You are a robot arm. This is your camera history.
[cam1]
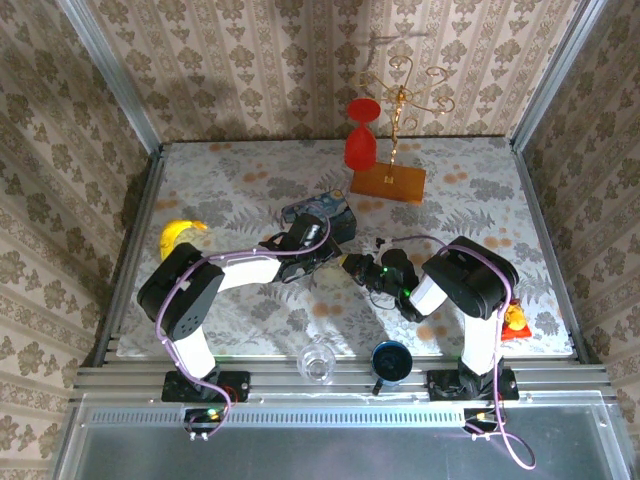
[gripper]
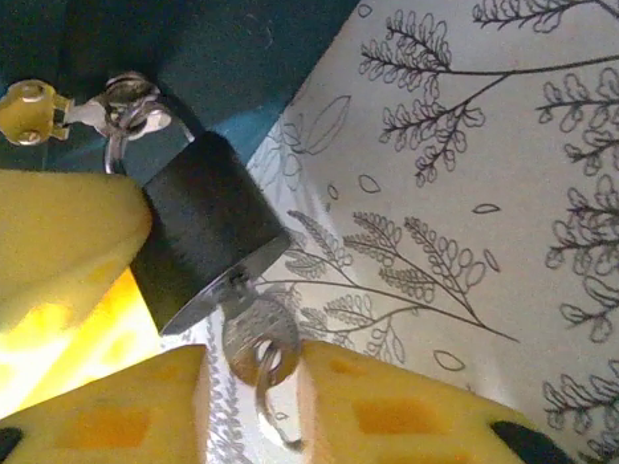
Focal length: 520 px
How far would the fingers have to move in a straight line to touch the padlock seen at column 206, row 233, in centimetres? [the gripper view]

2.6

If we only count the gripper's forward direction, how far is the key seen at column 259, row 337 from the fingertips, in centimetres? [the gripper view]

0.7

